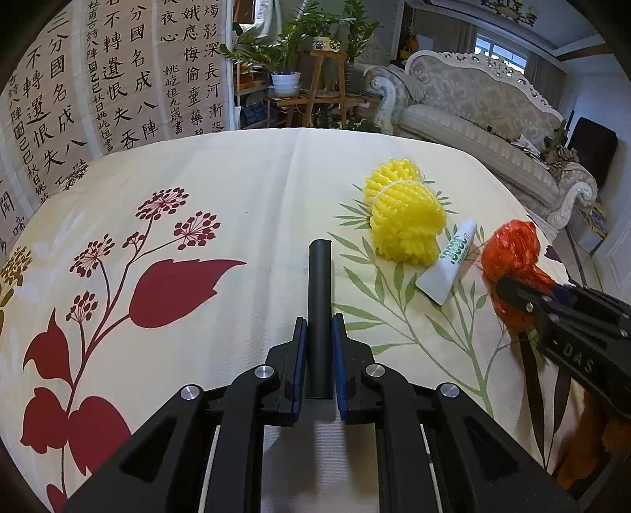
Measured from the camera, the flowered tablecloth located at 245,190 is 8.3 inches away.
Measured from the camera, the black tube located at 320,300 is 5.1 inches away.
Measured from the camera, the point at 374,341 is 5.0 inches away.
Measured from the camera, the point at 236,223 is 7.1 inches away.
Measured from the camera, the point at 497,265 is 5.6 inches away.
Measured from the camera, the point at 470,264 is 6.7 inches away.
